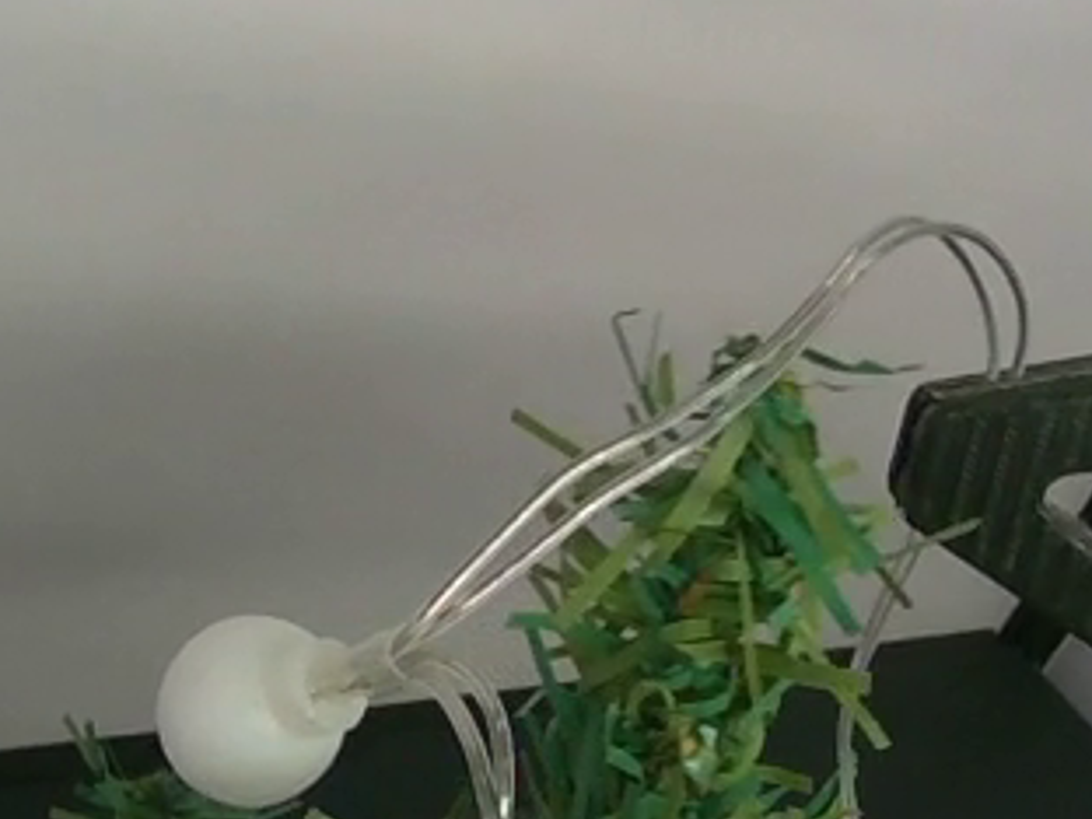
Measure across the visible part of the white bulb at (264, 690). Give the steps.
Actual span ≈ 1.5 cm
Edge pixels: (213, 794), (296, 628)
Apparent span = √((296 − 213)² + (794 − 628)²) = 186 px
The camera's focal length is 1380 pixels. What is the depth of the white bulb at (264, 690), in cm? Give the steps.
Distance from the camera = focal length × actual span / apparent span = 1380 × 1.5 / 186 = 11.1 cm
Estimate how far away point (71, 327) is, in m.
0.51
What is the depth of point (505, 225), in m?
0.57
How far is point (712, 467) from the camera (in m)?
0.13
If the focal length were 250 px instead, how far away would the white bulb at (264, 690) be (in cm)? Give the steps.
Distance from the camera = focal length × actual span / apparent span = 250 × 1.5 / 186 = 2.0 cm
